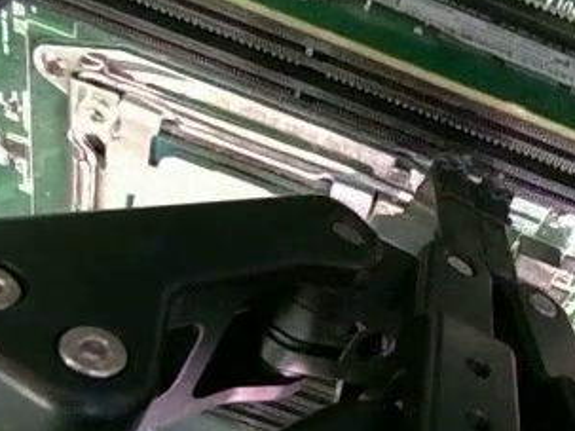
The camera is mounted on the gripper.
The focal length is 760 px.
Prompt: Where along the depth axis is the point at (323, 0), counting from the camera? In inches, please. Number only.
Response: 4.7

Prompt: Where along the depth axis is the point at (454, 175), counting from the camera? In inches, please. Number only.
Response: 5.9

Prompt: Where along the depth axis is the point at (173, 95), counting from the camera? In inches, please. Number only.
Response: 6.6

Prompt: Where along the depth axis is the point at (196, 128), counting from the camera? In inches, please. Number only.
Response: 6.7

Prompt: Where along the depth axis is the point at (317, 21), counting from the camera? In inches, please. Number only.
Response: 4.5

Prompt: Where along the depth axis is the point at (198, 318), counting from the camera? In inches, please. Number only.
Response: 3.7

